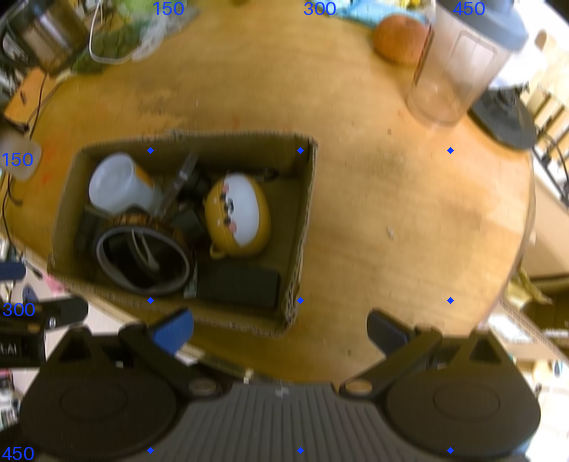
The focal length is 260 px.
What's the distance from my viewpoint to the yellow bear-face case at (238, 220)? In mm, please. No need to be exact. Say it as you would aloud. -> One hundred ninety-eight millimetres
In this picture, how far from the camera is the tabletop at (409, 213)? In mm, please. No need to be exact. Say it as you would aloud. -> Two hundred thirty-seven millimetres
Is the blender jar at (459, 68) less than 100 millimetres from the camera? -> No
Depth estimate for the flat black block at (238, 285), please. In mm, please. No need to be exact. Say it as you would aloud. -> Two hundred nineteen millimetres
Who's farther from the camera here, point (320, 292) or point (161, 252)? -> Point (320, 292)
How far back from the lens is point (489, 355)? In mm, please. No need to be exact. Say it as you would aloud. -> Sixty-five millimetres
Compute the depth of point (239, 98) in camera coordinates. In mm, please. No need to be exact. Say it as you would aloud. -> Two hundred eighty-one millimetres
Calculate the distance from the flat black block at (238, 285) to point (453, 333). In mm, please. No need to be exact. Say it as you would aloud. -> Two hundred eleven millimetres
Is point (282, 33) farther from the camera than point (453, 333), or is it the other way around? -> Point (282, 33)
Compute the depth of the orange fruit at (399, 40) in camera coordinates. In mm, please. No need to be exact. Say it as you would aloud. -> Two hundred thirty-six millimetres
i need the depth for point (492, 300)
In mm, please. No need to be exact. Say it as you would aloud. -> Two hundred twelve millimetres
